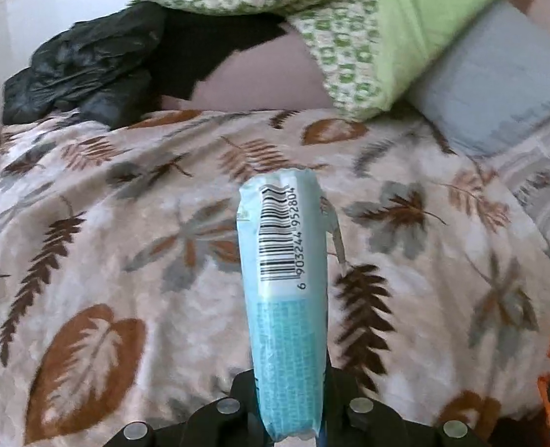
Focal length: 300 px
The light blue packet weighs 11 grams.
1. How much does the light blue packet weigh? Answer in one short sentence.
The light blue packet weighs 11 grams.
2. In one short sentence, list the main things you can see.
There is a light blue packet with a barcode, a black gripper, a leaf-patterned bed cover, a black bag, and some pillows or fabric at the back.
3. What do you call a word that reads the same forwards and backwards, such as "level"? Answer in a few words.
It's called a palindrome
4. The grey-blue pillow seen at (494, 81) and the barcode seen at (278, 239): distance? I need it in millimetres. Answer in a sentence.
Going straight from the grey-blue pillow seen at (494, 81) to the barcode seen at (278, 239) covers 648 mm.
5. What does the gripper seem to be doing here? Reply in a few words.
Holding up a small packet
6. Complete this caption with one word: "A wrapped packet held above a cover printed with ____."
Leaves
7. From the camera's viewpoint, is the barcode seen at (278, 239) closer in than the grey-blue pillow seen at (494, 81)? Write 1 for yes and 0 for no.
1
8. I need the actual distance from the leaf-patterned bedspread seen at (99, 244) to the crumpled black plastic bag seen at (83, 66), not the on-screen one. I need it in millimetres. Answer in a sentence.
Measured in 3D, the distance from the leaf-patterned bedspread seen at (99, 244) to the crumpled black plastic bag seen at (83, 66) is 474 mm.
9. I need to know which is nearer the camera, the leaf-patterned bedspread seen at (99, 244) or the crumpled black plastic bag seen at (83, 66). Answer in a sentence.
For the leaf-patterned bedspread seen at (99, 244) versus the crumpled black plastic bag seen at (83, 66), closer to the camera is the leaf-patterned bedspread.
